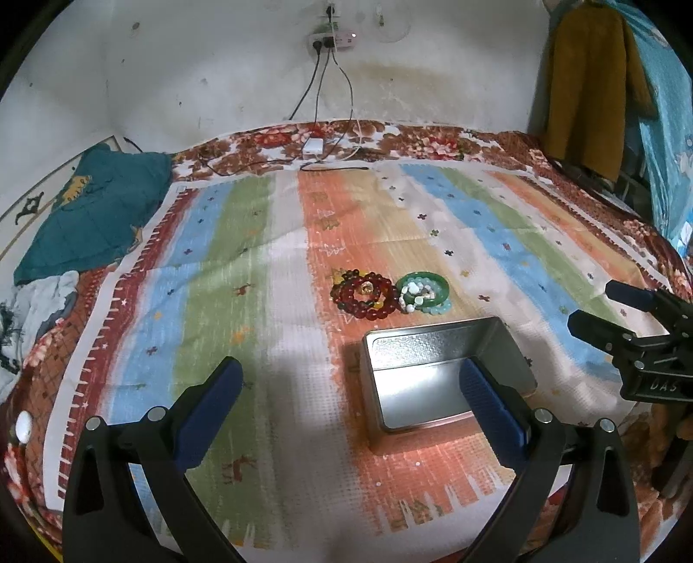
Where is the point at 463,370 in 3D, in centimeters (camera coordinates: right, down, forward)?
(4.9, 3.7, 10.6)

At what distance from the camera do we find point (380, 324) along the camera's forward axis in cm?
31.9

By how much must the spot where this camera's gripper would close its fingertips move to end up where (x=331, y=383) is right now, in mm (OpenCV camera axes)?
(-20, 63, 126)

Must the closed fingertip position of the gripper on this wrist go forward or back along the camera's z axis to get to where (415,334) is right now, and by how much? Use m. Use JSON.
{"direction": "forward", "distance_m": 0.105}

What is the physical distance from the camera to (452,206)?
53.7cm

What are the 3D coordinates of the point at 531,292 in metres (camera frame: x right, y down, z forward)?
(0.291, 0.009, 0.360)

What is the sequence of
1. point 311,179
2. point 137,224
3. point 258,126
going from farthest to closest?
point 258,126 → point 311,179 → point 137,224

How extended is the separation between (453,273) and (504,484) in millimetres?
304

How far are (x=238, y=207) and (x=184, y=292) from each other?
0.916ft

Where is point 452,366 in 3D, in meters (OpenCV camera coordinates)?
(0.111, 0.088, 0.269)

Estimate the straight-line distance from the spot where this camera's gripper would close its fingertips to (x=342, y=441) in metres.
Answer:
0.131

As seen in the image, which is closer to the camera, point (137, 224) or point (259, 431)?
point (259, 431)

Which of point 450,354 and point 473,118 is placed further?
point 473,118

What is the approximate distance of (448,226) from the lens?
484 mm

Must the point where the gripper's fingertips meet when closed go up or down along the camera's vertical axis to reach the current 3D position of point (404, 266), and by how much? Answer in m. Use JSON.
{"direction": "up", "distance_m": 0.066}

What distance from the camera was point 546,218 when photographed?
1.886 ft

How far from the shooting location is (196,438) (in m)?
0.063

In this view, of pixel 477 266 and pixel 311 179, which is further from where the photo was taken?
pixel 311 179

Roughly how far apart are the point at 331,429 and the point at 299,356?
0.293ft

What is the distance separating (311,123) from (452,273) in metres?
0.892

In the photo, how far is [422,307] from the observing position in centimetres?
33.7

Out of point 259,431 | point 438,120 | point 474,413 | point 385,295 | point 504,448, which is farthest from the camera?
point 438,120

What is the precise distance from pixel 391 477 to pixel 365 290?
0.237 m

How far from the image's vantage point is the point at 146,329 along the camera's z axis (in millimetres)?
291

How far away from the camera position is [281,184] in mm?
626

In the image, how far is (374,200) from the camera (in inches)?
22.61

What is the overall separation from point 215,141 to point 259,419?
3.444ft
